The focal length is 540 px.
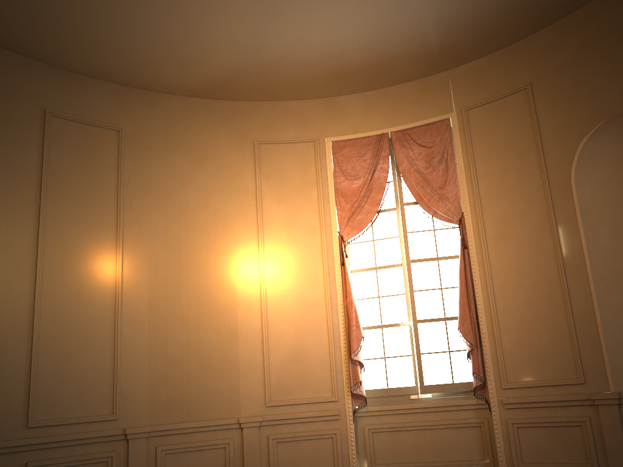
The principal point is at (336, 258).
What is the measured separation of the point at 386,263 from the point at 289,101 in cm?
211

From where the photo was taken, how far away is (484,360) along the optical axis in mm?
5017

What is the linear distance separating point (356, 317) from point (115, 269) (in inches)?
91.7

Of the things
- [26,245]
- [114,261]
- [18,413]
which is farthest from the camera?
[114,261]

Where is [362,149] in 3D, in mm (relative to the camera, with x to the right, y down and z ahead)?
(279, -1179, 5824)

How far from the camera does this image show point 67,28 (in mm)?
4639

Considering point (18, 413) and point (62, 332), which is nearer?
point (18, 413)

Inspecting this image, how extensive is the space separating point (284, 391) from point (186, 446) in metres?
1.02

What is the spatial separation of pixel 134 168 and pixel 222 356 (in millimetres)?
2066

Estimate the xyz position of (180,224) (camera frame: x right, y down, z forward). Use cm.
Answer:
(-157, -34, 544)

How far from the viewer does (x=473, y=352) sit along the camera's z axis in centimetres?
500

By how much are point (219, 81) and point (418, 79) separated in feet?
6.91

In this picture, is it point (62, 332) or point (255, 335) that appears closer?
point (62, 332)

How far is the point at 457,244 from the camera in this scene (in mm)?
5545

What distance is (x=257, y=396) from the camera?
5.23 meters

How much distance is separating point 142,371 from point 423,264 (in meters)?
2.90

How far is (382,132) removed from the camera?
5833mm

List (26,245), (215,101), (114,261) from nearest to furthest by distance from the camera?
(26,245) → (114,261) → (215,101)

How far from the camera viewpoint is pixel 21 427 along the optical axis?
4.29 metres

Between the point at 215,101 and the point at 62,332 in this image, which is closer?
the point at 62,332

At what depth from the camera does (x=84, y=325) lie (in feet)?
15.7

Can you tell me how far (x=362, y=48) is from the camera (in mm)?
5229

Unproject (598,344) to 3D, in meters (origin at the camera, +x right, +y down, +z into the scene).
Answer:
(2.17, 0.71, 4.46)
